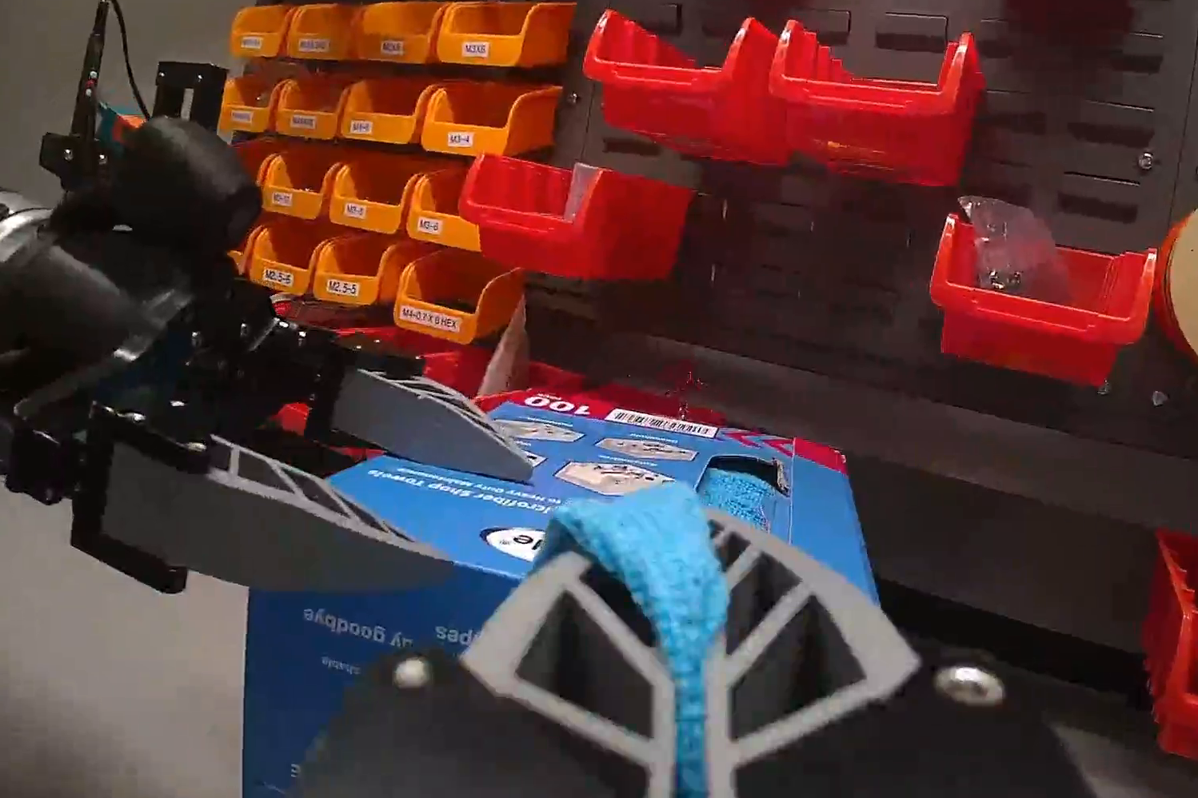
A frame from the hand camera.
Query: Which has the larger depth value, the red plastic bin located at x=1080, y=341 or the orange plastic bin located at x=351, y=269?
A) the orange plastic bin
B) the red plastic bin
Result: A
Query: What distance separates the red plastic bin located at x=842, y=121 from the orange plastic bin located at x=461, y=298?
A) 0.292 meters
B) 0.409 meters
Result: B
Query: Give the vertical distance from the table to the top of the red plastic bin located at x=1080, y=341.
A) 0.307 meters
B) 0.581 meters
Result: A
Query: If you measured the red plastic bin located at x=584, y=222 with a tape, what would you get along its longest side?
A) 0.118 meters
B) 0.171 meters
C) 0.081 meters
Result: B
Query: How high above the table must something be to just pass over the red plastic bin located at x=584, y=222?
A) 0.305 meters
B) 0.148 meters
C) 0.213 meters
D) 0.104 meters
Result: A
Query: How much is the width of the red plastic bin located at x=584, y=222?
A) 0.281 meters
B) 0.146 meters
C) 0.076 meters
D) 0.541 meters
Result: C
